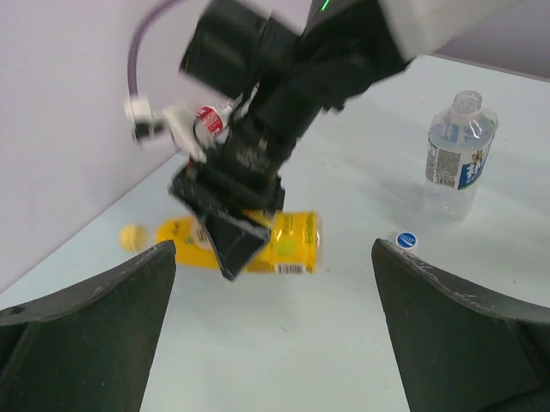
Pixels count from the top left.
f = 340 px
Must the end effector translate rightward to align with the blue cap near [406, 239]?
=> Yep.
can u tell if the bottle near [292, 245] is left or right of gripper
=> Right.
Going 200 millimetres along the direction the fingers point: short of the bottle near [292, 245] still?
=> Nope.
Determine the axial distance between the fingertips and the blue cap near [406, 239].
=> Approx. 18.3 centimetres.
